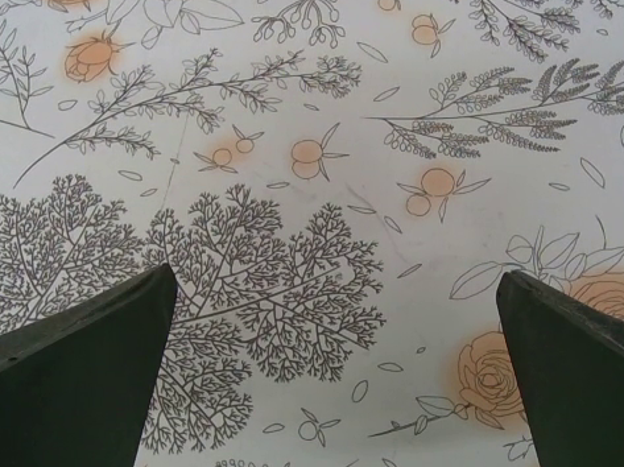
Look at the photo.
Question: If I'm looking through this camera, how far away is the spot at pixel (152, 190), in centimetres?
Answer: The depth is 18.6 cm.

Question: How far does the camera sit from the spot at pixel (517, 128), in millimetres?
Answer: The camera is 184 mm from the spot at pixel (517, 128).

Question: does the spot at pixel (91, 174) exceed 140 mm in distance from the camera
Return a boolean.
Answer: True

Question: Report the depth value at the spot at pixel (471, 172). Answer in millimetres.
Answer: I'd estimate 181 mm.

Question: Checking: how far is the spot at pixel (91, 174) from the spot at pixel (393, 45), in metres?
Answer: I'd say 0.122 m.

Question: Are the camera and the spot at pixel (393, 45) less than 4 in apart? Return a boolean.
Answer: False

